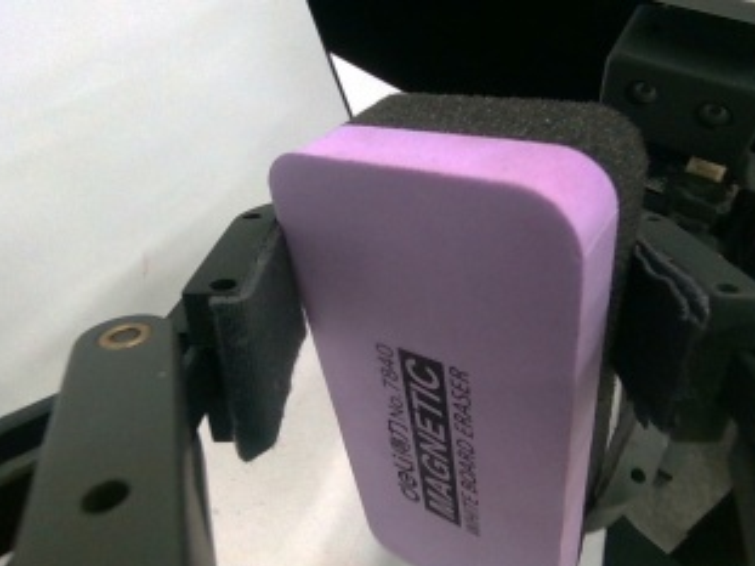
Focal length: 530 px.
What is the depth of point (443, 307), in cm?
8.4
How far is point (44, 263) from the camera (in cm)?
16.6
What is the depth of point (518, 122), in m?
0.091
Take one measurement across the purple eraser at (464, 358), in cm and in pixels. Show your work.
True span: about 5.3 cm
Endpoints: (316, 345), (599, 370)
Span in pixels = sqrt((599 - 316)^2 + (370 - 345)^2) = 284 px
